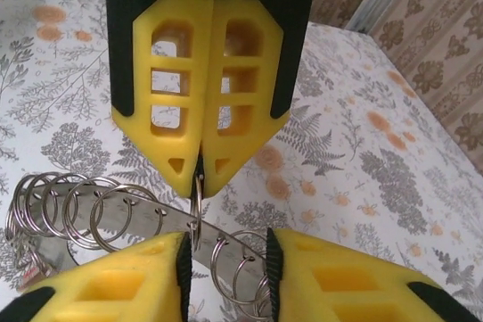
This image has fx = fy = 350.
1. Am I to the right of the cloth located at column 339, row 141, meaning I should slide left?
No.
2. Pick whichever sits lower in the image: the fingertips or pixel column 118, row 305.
Pixel column 118, row 305.
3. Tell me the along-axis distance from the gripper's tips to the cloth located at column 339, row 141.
342 mm.
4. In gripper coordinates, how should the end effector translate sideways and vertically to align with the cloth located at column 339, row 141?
156 mm right, then 162 mm down.
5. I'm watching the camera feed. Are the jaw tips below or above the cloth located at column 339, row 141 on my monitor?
Below.
